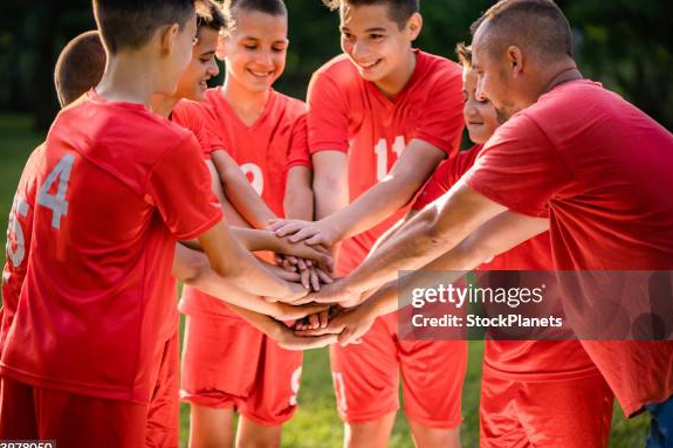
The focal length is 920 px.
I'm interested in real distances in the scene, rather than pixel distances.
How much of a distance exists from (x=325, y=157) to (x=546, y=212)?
131cm

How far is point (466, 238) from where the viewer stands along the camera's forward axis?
12.5 feet

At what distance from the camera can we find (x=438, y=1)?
55.3ft

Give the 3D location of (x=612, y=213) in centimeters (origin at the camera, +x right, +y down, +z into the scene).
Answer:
(92, -4, 309)

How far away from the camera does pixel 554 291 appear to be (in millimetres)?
3920

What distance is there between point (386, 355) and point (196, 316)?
38.3 inches

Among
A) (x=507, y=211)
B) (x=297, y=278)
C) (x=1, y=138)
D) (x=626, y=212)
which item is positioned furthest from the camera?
(x=1, y=138)

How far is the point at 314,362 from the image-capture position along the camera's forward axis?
8270mm

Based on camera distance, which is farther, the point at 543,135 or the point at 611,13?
the point at 611,13

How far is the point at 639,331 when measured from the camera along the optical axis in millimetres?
3087

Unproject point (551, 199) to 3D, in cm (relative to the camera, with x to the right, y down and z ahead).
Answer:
(76, -9, 325)

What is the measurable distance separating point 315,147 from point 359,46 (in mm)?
538

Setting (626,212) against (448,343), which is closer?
(626,212)

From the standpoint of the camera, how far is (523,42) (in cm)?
346

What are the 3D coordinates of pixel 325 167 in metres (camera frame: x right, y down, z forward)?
(-0.05, -0.27, 4.50)

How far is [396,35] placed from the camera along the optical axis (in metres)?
4.51

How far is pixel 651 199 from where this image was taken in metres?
3.03

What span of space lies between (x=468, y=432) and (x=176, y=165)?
403 centimetres

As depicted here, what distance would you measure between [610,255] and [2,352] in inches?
80.5

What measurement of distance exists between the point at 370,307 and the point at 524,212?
130 cm

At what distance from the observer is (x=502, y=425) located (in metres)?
3.95

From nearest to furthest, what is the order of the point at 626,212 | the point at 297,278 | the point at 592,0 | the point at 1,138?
1. the point at 626,212
2. the point at 297,278
3. the point at 592,0
4. the point at 1,138

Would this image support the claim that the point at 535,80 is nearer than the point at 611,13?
Yes
